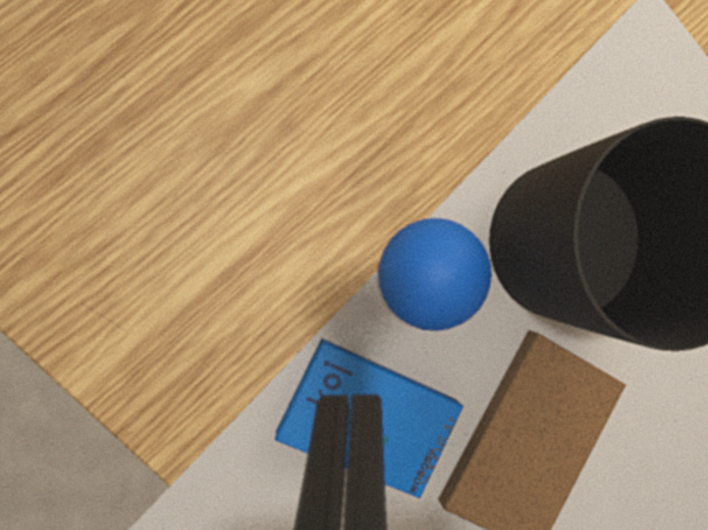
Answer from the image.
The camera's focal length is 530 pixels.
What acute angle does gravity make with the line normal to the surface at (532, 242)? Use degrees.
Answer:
89
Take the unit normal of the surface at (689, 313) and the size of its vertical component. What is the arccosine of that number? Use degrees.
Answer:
89
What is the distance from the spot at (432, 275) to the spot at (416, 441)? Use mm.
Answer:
88
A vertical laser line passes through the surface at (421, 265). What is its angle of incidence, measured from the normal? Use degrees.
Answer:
30
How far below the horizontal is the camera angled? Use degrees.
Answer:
83
